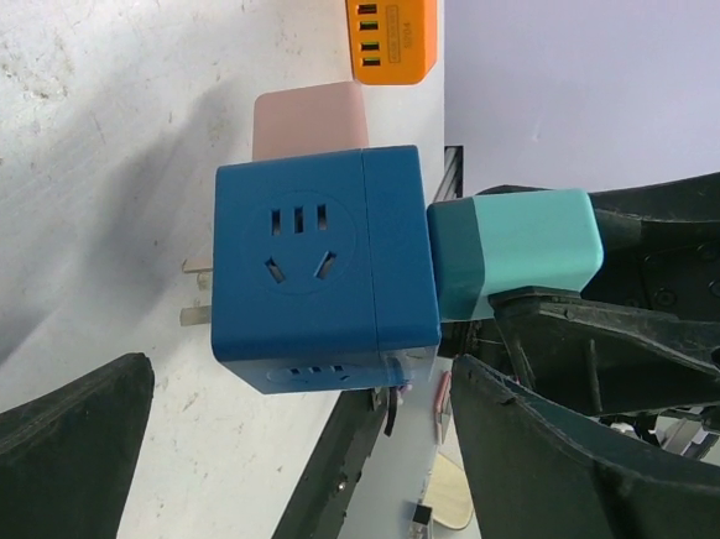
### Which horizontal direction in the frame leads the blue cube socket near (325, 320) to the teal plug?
Right

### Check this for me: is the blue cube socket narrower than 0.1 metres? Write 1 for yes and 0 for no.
1

